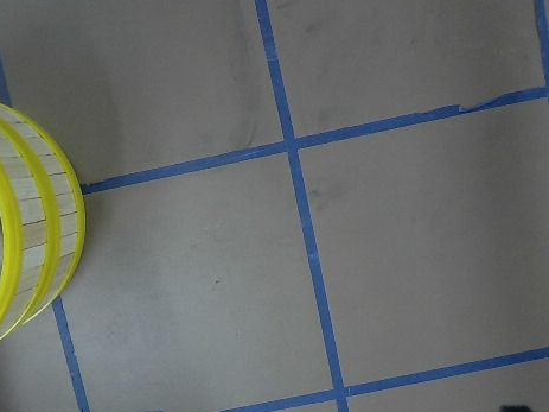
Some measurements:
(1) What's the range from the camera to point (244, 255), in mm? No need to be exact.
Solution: Close to 504 millimetres.
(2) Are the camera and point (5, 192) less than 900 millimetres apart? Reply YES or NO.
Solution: YES
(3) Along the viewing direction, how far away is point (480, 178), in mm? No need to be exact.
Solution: Maybe 488 millimetres.
